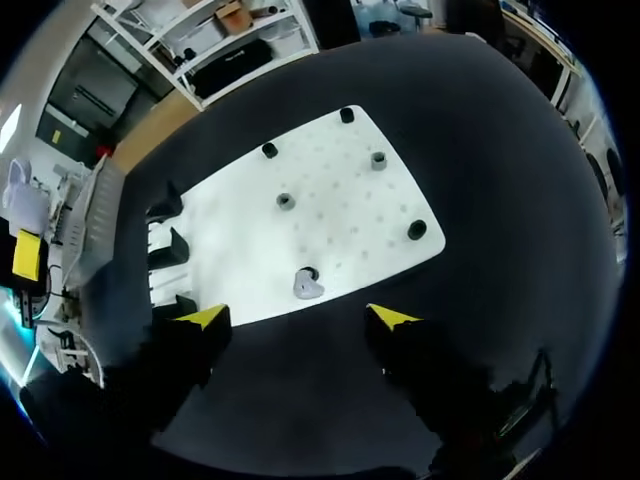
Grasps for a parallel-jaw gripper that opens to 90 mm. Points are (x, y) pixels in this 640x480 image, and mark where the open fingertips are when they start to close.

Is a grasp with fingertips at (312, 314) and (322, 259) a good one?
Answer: Yes

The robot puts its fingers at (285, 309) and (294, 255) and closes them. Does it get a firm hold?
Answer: No

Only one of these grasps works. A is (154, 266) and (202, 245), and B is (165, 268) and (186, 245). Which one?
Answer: A

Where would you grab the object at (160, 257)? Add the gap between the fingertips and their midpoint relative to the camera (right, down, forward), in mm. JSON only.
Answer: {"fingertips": [[169, 241], [183, 275]], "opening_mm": 49, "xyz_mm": [-135, 24, 188]}

